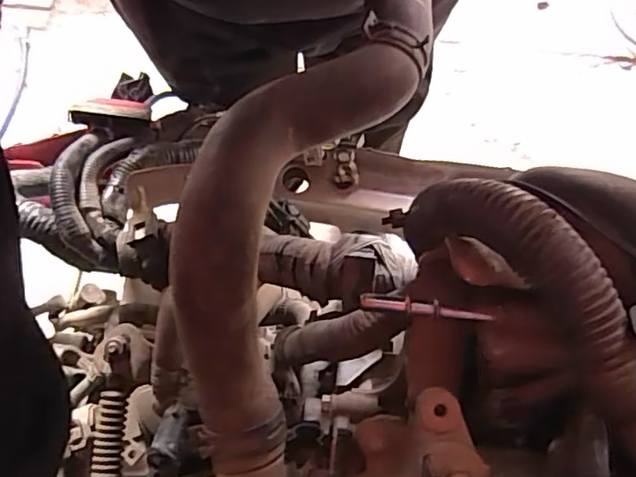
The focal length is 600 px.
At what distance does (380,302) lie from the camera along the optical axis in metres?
0.253

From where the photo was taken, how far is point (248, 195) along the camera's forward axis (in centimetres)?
28.9

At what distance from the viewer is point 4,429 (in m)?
0.241

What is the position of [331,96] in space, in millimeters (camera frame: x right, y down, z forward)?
(7, -74, 309)

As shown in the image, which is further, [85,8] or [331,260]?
[85,8]

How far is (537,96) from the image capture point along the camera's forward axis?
143.2 cm

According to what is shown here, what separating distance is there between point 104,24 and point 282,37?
1196mm

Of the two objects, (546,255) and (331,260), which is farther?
(331,260)

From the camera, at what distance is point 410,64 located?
0.328 m

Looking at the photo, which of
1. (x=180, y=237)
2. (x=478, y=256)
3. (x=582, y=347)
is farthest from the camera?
(x=180, y=237)

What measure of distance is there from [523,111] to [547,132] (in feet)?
0.247

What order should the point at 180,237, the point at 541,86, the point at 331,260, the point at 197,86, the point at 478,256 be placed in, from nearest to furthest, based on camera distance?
the point at 478,256 → the point at 180,237 → the point at 331,260 → the point at 197,86 → the point at 541,86

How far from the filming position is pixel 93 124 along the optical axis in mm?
541

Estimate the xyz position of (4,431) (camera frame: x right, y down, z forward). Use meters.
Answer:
(-0.125, 0.077, 0.240)

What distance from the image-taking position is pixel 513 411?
0.252 meters

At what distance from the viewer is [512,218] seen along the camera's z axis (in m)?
0.210

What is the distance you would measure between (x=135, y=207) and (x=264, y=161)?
0.686 ft

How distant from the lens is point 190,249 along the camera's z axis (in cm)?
28.6

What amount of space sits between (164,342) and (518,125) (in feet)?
4.022

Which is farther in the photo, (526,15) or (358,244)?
(526,15)

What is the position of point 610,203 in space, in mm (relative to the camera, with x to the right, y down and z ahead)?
(116, -14, 237)

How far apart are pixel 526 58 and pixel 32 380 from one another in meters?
1.455

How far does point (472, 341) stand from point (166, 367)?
19.6 cm
